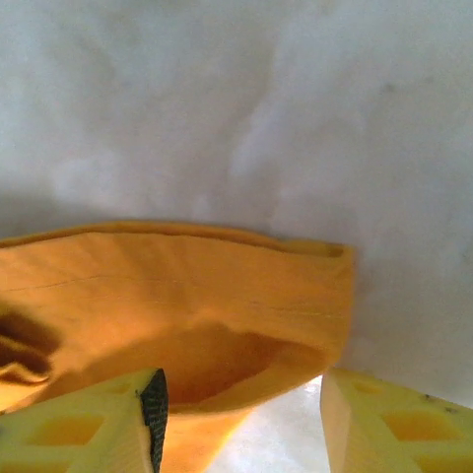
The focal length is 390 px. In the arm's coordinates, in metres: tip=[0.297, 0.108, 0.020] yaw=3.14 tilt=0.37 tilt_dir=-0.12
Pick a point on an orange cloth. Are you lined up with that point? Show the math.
Orange cloth: pixel (241, 312)
Spot straight below the gripper: (243, 387)
Offset right in the image ≈ -0.003 m
Offset up in the image ≈ 0.017 m
Image right, in the arm's axes = (cos(yaw), sin(yaw)) = (cos(3.14), sin(3.14)) = (-1.000, 0.002)
Image up, in the arm's axes = (-sin(yaw), cos(yaw)) = (-0.002, -1.000)
Move = offset right · image right + offset up · image up = -0.003 · (-1.000, 0.002) + 0.017 · (-0.002, -1.000) = (0.003, -0.017) m
Goal = tip + move = (0.297, 0.108) + (0.003, -0.017) = (0.300, 0.091) m
Length of the move = √(0.003² + (-0.017)²) = 0.017 m
Lined up (within 0.02 m)? 0.017 < 0.02, so yes
